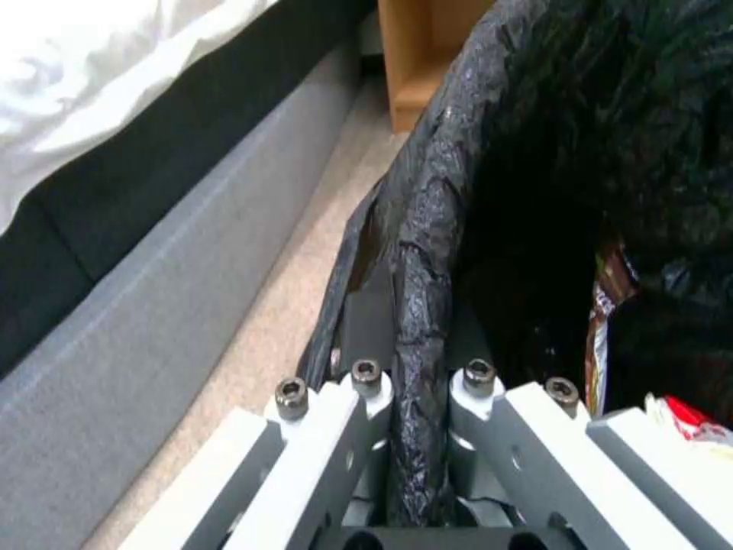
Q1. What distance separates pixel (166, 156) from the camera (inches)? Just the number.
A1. 19.7

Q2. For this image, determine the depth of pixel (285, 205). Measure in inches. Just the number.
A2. 29.1

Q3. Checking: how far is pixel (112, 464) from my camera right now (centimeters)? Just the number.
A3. 46.6

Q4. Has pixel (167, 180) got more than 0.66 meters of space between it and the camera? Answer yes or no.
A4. No

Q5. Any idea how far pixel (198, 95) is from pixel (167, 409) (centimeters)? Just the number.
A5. 33.7

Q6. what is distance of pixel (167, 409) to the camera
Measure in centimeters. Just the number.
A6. 52.2

